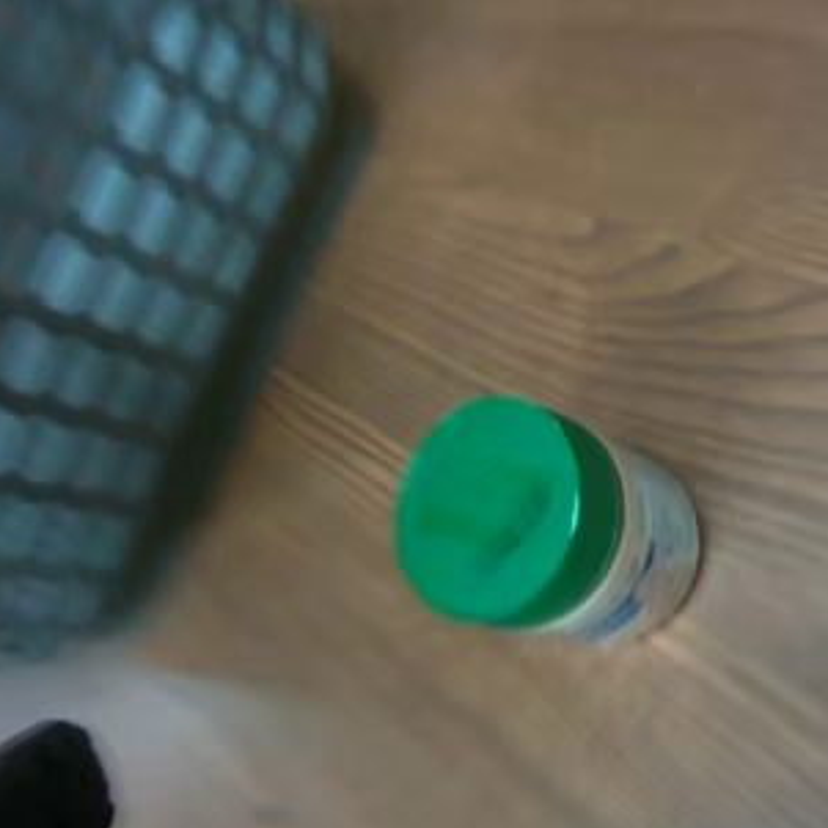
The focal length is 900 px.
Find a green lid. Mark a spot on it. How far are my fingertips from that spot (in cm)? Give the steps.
Where the fingertips would meet: pixel (510, 772), depth ≈ 9.5 cm
Green lid: pixel (510, 493), depth ≈ 25.0 cm
Ahead = object depth − fingertip depth = 25.0 − 9.5 = 15.5 cm
Right of the fingertips ≈ 0.0 cm
Down from the fingertips ≈ -2.1 cm
Total distance = √(ahead² + right² + down²) = √(15.5² + 0.0² + (-2.1)²) = 15.6 cm
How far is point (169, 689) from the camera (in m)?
0.445
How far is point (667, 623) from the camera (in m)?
0.301
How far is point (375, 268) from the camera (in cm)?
43.2
